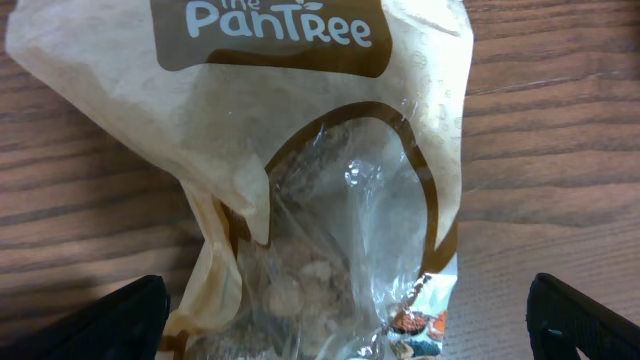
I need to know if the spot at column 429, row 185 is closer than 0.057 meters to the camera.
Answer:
no
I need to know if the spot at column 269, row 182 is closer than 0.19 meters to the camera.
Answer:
yes
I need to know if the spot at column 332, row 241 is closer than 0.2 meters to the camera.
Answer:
yes
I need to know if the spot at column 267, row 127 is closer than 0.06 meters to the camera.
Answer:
no
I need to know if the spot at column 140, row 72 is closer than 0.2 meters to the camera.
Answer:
yes
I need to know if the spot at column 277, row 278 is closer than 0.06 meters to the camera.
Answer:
no
